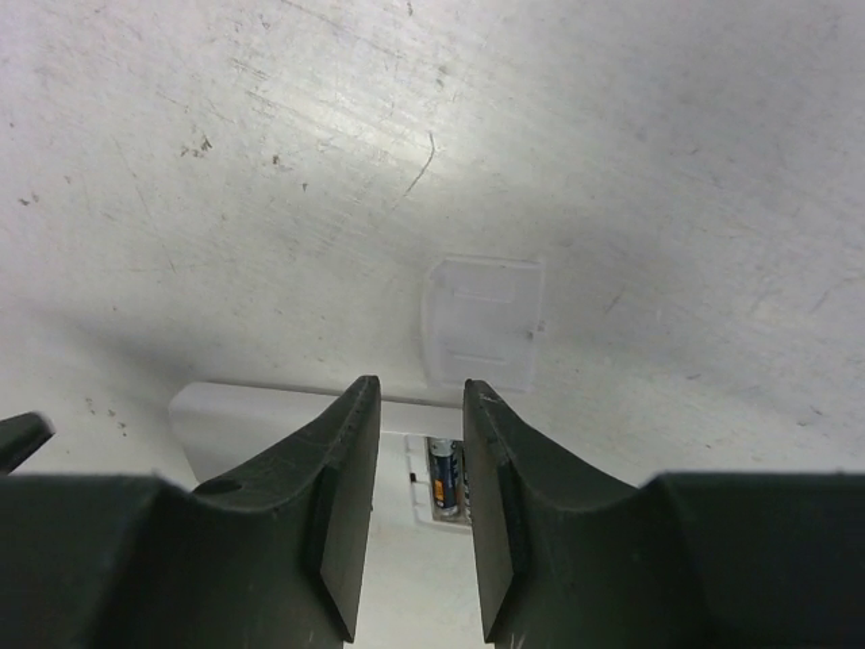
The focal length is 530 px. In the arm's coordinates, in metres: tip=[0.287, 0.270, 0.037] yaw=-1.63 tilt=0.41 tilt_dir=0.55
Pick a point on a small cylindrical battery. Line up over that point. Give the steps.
Small cylindrical battery: at (442, 449)
Spot straight below the gripper: (444, 330)
Error right in the image: about 0.002 m
Error up in the image: about -0.042 m
Image right, in the arm's axes = (cos(yaw), sin(yaw)) = (cos(-1.63), sin(-1.63)) = (-0.059, -0.998)
Image up, in the arm's axes = (-sin(yaw), cos(yaw)) = (0.998, -0.059)
Move = error right * image right + error up * image up = 0.002 * (-0.059, -0.998) + (-0.042) * (0.998, -0.059) = (-0.042, 0.000) m
Target = tip + move = (0.287, 0.270) + (-0.042, 0.000) = (0.245, 0.270) m
Distance to move = sqrt((-0.042)^2 + 0.000^2) = 0.042 m
Lined up before moving (within 0.02 m)? 0.042 >= 0.02, so no
